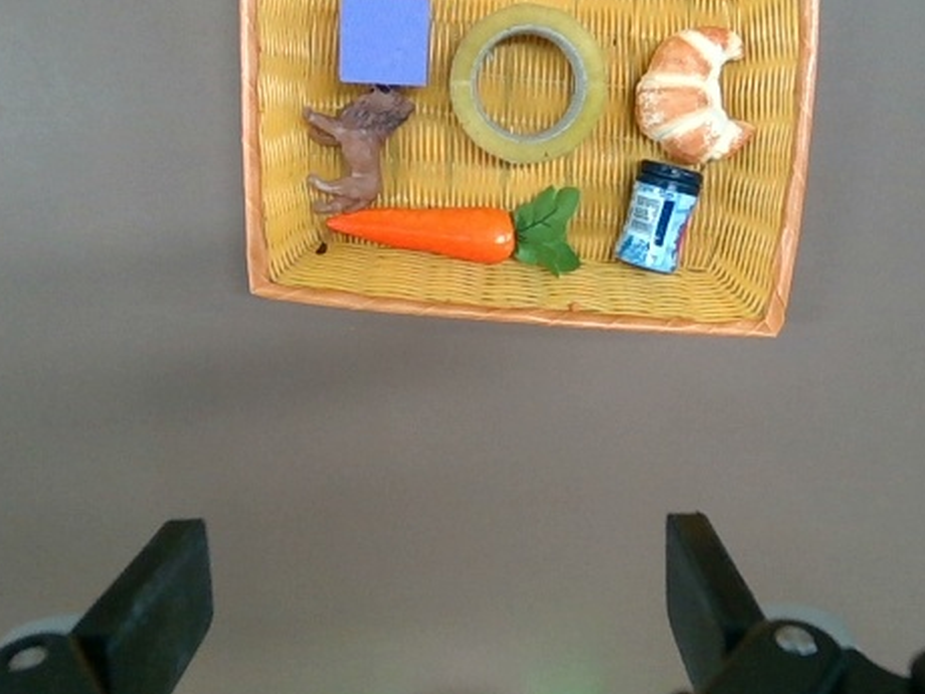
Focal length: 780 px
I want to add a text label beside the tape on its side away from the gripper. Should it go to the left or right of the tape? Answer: Right.
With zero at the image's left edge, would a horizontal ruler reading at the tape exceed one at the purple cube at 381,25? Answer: Yes.
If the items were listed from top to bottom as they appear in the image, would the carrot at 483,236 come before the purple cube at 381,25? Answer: No.
